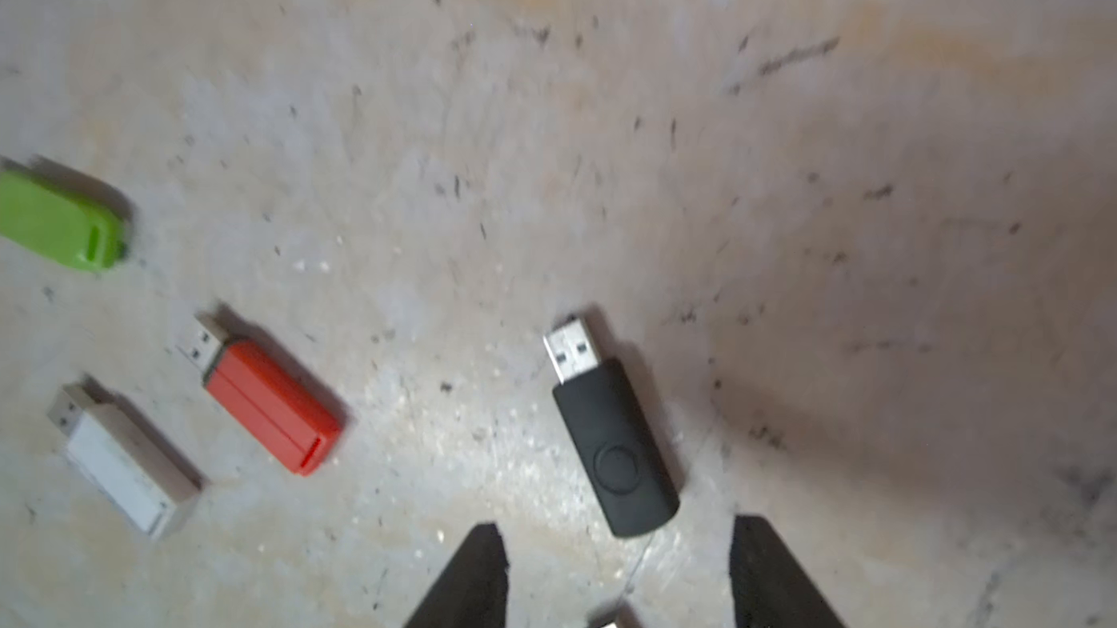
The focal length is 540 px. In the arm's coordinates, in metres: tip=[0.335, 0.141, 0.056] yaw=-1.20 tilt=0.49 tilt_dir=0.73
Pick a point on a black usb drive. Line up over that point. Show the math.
Black usb drive: pixel (594, 393)
Spot straight below the gripper: (643, 481)
Error right in the picture ≈ -0.013 m
Error up in the picture ≈ 0.020 m
Picture right, in the arm's axes = (cos(yaw), sin(yaw)) = (cos(-1.20), sin(-1.20)) = (0.362, -0.932)
Picture up, in the arm's axes = (-sin(yaw), cos(yaw)) = (0.932, 0.362)
Move = error right × picture right + error up × picture up = -0.013 × (0.362, -0.932) + 0.020 × (0.932, 0.362) = (0.014, 0.019) m
Target = tip + move = (0.335, 0.141) + (0.014, 0.019) = (0.349, 0.160) m
Length of the move = √(0.014² + 0.019²) = 0.024 m
Lined up before the move (within 0.02 m)? 0.024 ≥ 0.02, so no
